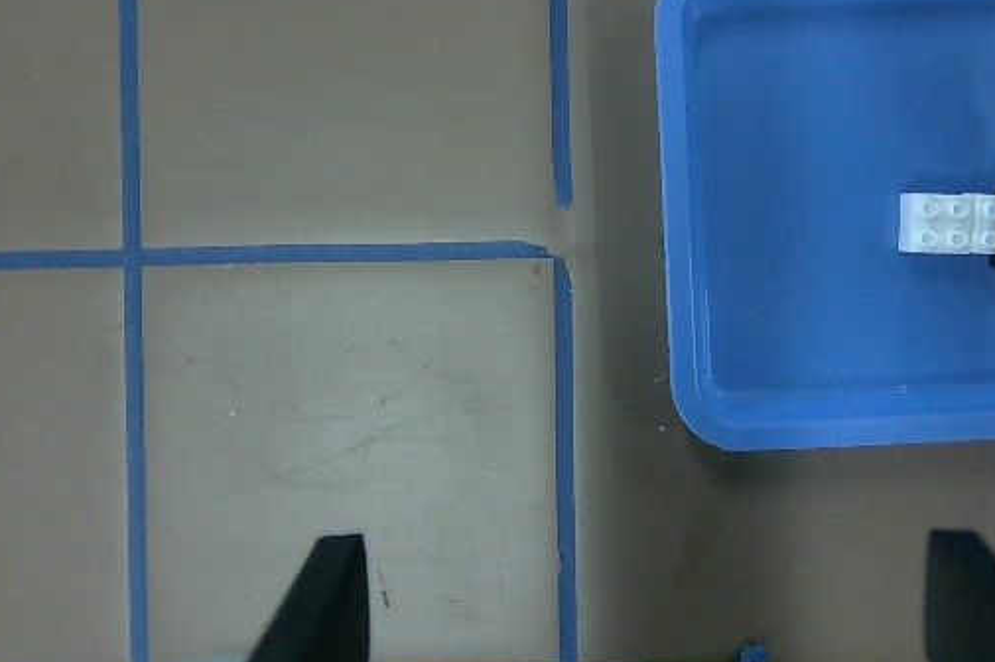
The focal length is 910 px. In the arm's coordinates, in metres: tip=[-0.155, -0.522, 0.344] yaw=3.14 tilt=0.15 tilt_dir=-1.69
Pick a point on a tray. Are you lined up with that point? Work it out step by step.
Tray: pixel (840, 77)
Going straight down, the gripper lands at: (597, 339)
Offset right in the picture ≈ 0.139 m
Offset up in the picture ≈ 0.143 m
Picture right, in the arm's axes = (cos(yaw), sin(yaw)) = (cos(3.14), sin(3.14)) = (-1.000, 0.002)
Picture up, in the arm's axes = (-sin(yaw), cos(yaw)) = (-0.002, -1.000)
Move = offset right × picture right + offset up × picture up = 0.139 × (-1.000, 0.002) + 0.143 × (-0.002, -1.000) = (-0.139, -0.143) m
New position = tip + move = (-0.155, -0.522) + (-0.139, -0.143) = (-0.294, -0.665) m
Distance to move = √((-0.139)² + (-0.143)²) = 0.199 m
Lined up (within 0.02 m)? 0.199 ≥ 0.02, so no
